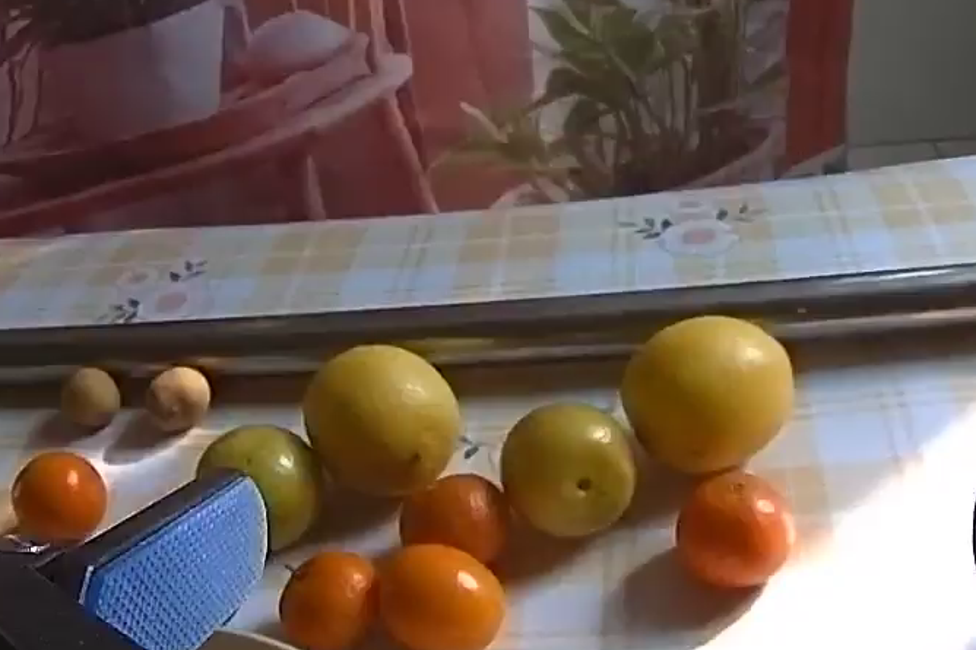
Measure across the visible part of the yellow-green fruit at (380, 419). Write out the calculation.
Real size ≈ 5.4 cm
Edge pixels: (316, 452), (449, 385)
Size in the image = √((449 - 316)² + (452 - 385)²) = 149 px
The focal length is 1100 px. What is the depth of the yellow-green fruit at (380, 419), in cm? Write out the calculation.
Depth = focal length · real size / size in the image = 1100 · 5.4 / 149 = 39.9 cm
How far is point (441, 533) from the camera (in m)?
0.340
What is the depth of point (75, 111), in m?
0.724
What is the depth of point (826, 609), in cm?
32.7
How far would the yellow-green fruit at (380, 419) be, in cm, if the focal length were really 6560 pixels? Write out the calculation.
Depth = focal length · real size / size in the image = 6560 · 5.4 / 149 = 237.7 cm
